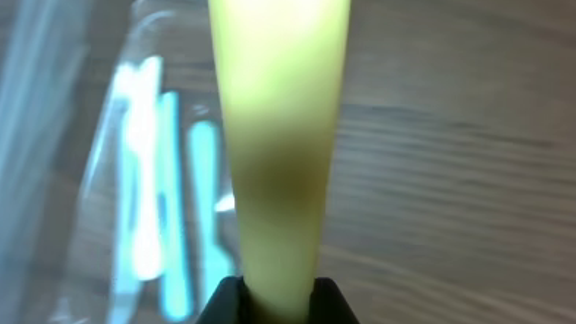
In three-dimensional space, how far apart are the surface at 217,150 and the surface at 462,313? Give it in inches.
about 8.7 inches
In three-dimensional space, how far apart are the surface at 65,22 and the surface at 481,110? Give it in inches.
about 12.7 inches
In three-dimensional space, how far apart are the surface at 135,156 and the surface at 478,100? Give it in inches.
about 10.7 inches
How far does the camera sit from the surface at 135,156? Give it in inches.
about 14.7 inches
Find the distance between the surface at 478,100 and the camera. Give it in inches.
about 14.7 inches
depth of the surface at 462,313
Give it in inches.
about 14.2 inches
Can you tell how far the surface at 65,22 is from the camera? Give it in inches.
about 13.2 inches
